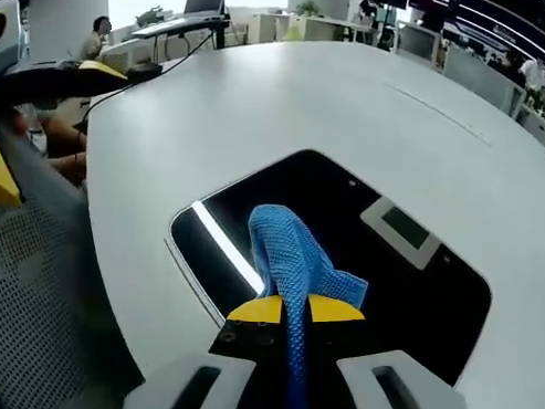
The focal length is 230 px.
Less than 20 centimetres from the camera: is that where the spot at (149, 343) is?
Yes.
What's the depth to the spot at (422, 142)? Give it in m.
Depth: 0.267 metres.
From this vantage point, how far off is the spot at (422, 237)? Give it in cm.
Maybe 16.0 centimetres.
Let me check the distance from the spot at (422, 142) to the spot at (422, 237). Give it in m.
Straight line: 0.178 metres.
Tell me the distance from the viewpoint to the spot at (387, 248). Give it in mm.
The depth is 154 millimetres.
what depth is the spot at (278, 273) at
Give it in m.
About 0.107 metres.
